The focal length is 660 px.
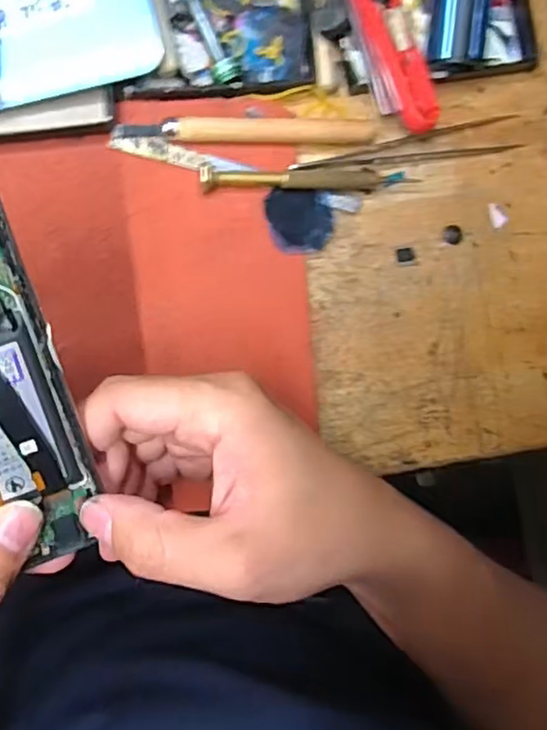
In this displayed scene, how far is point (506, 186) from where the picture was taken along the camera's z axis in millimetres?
369

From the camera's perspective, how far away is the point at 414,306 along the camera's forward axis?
35.5 centimetres

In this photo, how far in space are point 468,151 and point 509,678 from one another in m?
0.259

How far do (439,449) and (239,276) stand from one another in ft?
0.448

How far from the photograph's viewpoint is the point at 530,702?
0.309m

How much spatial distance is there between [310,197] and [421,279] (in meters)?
0.074

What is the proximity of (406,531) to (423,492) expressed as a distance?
0.712 metres

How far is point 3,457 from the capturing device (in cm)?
21.9

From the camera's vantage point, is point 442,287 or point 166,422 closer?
point 166,422

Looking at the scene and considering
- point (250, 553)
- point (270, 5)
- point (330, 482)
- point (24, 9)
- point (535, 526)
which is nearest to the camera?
point (250, 553)

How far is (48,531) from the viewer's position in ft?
0.791

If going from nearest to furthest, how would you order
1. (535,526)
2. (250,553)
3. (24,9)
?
(250,553), (24,9), (535,526)

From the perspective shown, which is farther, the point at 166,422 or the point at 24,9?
the point at 24,9

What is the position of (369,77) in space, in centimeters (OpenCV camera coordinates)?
(4.7, -14.6, 33.8)

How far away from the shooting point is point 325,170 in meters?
0.339

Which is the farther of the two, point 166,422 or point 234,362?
point 234,362

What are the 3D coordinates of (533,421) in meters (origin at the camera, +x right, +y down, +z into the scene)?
(0.134, 0.029, 0.367)

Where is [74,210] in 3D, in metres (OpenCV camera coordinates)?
(-0.098, -0.076, 0.308)

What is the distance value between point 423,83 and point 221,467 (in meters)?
0.221

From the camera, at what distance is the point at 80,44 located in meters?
0.296

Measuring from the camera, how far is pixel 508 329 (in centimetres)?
36.6

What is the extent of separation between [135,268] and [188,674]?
221mm

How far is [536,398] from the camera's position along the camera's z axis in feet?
1.205
